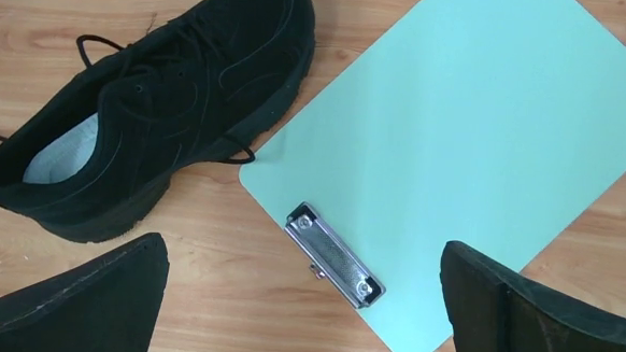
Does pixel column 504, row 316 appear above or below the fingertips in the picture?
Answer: below
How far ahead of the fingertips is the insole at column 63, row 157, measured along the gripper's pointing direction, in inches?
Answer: 6 in
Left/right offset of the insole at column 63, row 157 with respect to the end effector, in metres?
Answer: left 0.18 m
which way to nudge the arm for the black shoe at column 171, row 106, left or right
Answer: left
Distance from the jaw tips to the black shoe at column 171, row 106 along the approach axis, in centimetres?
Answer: 17 cm
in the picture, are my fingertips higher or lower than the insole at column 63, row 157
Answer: lower
